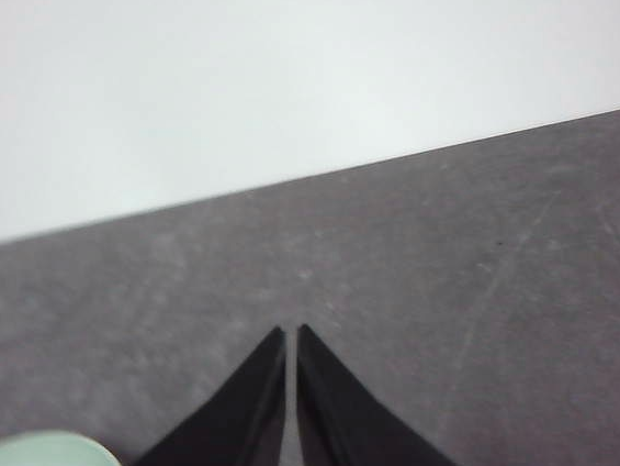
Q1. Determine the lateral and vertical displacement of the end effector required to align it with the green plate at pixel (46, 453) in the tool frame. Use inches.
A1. Left: 6.5 inches and down: 7.7 inches

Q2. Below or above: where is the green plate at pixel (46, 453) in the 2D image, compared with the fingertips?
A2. Below

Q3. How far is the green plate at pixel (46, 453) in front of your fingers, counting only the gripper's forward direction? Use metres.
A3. Around 0.154 metres

